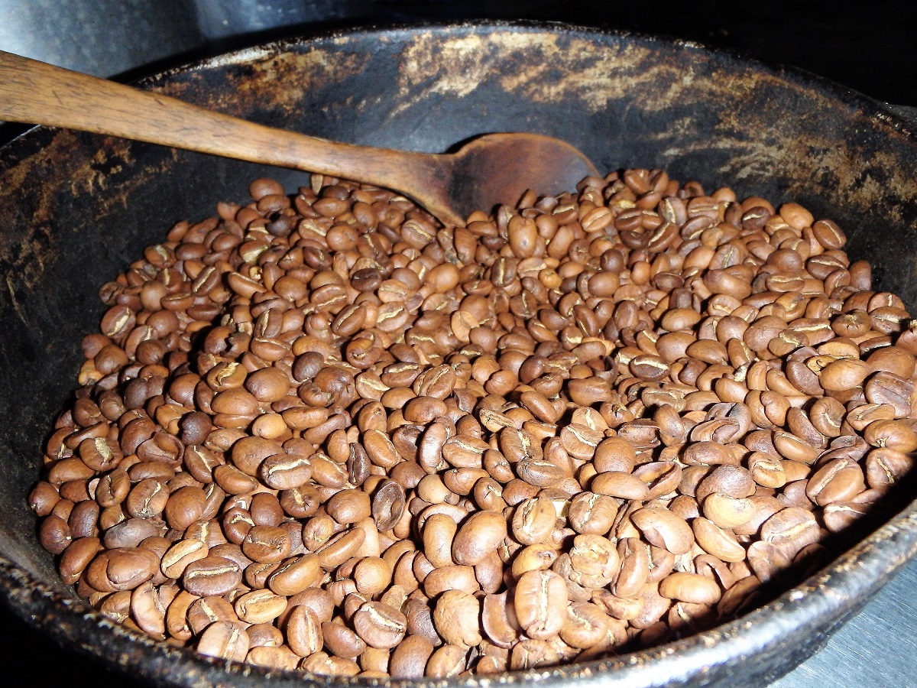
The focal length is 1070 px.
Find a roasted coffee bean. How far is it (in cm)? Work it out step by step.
Pixel: (541, 602)
Opposite edges: (539, 570), (542, 637)
Span in the image = √((542 - 539)² + (637 - 570)²) = 67 px
Actual span ≈ 1.1 cm
Distance = focal length · actual span / span in the image = 1070 · 1.1 / 67 = 17.6 cm
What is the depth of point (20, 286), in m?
0.224
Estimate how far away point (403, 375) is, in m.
0.229
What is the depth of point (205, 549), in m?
0.201
